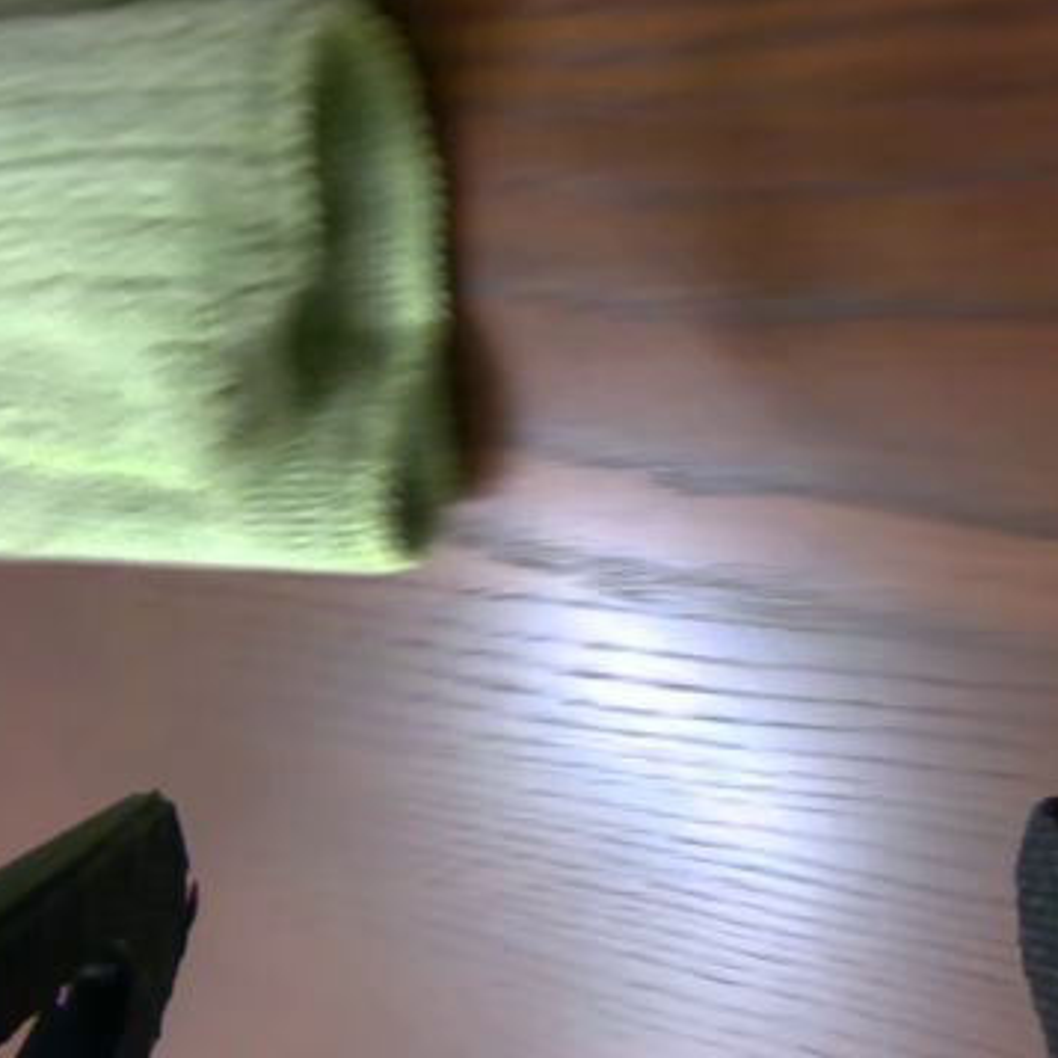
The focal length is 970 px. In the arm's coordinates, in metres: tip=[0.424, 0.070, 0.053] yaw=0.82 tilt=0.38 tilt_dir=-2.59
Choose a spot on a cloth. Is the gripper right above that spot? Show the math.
Cloth: at (48, 306)
Spot straight below the gripper: (742, 614)
Error right in the image ~ -0.100 m
Error up in the image ~ 0.047 m
Image right, in the arm's axes = (cos(yaw), sin(yaw)) = (cos(0.82), sin(0.82)) = (0.682, 0.731)
Image up, in the arm's axes = (-sin(yaw), cos(yaw)) = (-0.731, 0.682)
Move = error right * image right + error up * image up = -0.100 * (0.682, 0.731) + 0.047 * (-0.731, 0.682) = (-0.103, -0.041) m
Target = tip + move = (0.424, 0.070) + (-0.103, -0.041) = (0.321, 0.029) m
Length of the move = sqrt((-0.103)**2 + (-0.041)**2) = 0.111 m
Lined up (within 0.02 m)? 0.111 >= 0.02, so no
